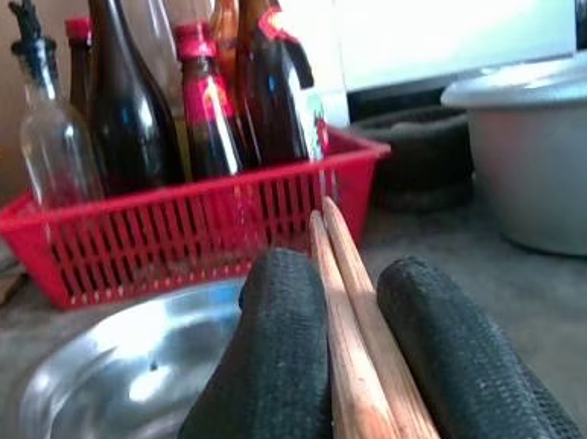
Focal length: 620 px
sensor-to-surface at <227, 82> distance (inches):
19.7
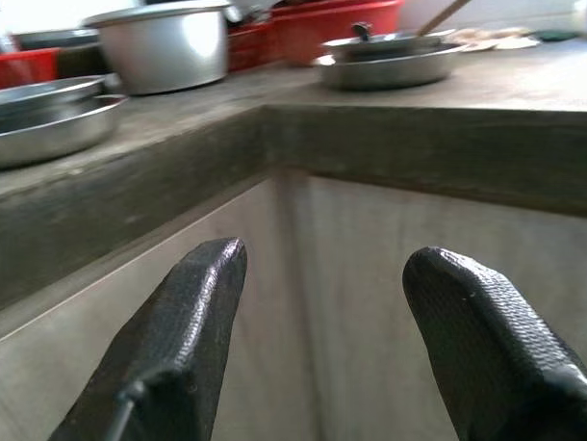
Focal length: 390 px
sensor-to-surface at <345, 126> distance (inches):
15.3
